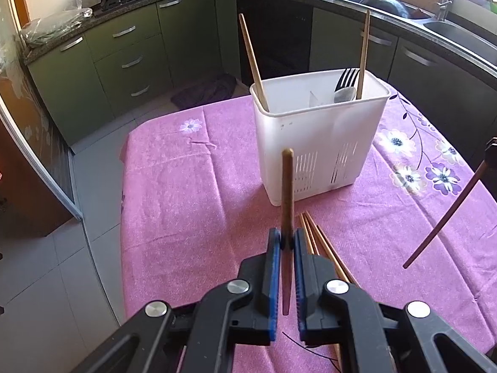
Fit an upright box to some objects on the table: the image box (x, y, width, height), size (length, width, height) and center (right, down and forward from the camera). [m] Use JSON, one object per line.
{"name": "white plastic basket", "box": [250, 70, 140, 136], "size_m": [0.152, 0.072, 0.156], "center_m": [0.082, -0.053, 0.305]}

